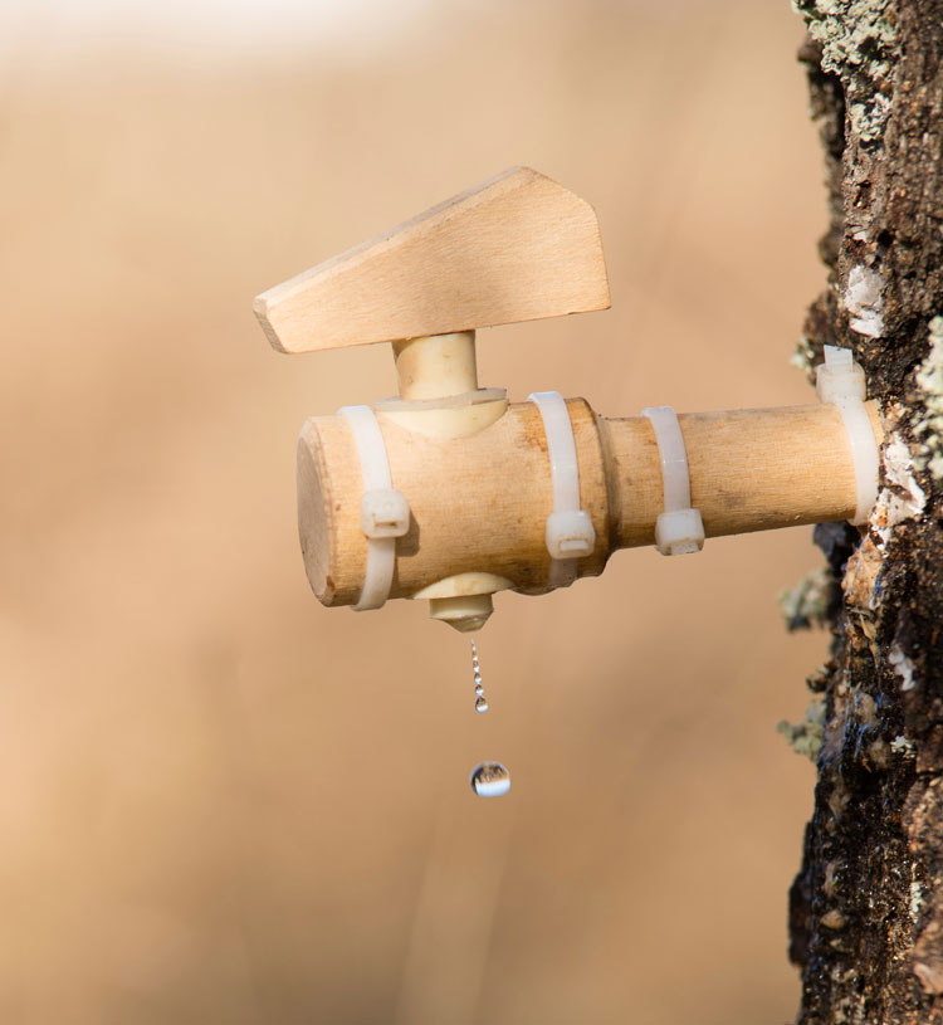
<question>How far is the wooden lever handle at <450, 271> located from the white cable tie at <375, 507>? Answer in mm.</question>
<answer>44</answer>
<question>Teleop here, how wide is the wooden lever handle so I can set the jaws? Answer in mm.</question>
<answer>21</answer>
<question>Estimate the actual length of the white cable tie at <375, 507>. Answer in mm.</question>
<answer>34</answer>
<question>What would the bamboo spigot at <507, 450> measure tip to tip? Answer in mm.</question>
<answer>107</answer>
